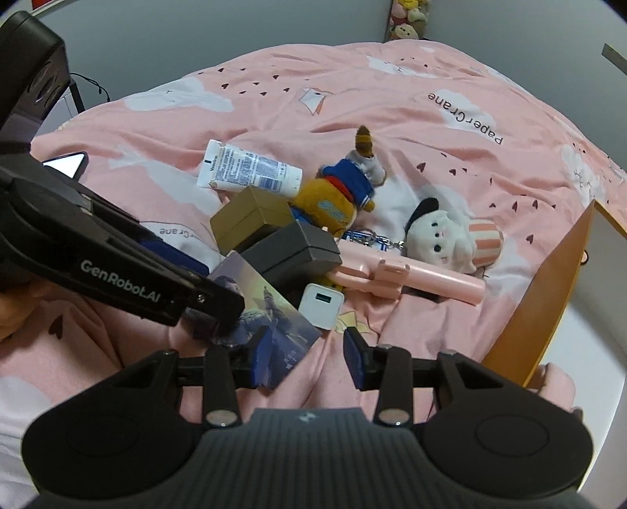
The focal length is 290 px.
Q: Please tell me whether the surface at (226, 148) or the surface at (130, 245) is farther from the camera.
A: The surface at (226, 148).
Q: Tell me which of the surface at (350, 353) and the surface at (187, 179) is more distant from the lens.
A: The surface at (187, 179).
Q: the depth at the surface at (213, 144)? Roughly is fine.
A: Approx. 31 cm.
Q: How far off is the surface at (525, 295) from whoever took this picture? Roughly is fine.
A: Approx. 25 cm.
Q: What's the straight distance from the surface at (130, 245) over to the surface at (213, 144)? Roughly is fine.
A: Approx. 25 cm.
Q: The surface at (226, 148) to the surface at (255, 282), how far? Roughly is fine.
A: Approx. 19 cm.
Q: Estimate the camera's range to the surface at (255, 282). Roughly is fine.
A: Approx. 20 cm.
